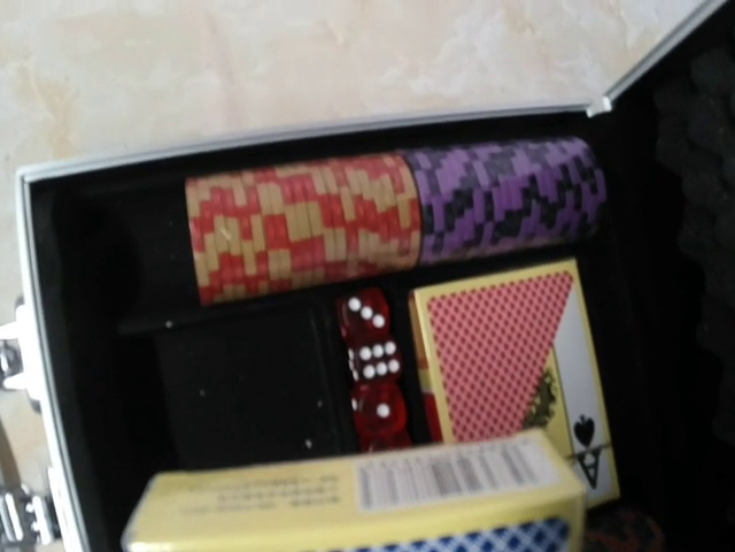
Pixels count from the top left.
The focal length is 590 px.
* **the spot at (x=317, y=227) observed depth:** 17 centimeters.
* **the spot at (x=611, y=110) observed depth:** 20 centimeters.
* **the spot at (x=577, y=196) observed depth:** 19 centimeters.
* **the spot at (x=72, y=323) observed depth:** 16 centimeters.
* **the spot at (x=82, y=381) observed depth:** 16 centimeters.
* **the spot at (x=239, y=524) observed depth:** 8 centimeters.
